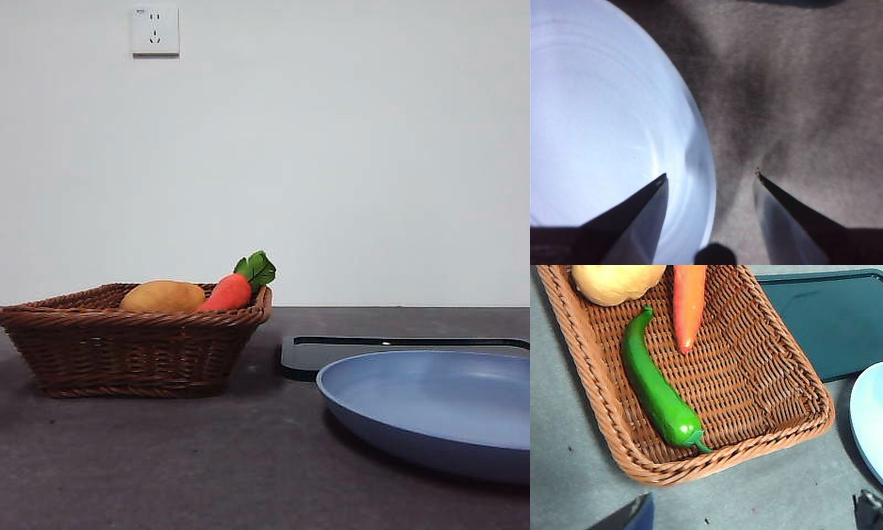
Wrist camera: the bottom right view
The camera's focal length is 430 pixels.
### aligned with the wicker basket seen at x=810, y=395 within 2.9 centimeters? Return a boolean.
False

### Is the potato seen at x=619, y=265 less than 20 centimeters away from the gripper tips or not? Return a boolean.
False

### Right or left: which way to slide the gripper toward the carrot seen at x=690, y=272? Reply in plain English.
Confirmed: left.

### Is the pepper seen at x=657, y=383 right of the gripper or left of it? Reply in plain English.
From what I can see, left.

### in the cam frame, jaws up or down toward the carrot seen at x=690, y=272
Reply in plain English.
Looks like up.

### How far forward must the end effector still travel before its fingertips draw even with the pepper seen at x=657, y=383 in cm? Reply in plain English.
About 22.9 centimeters.

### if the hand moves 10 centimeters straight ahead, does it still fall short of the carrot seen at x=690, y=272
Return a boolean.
True

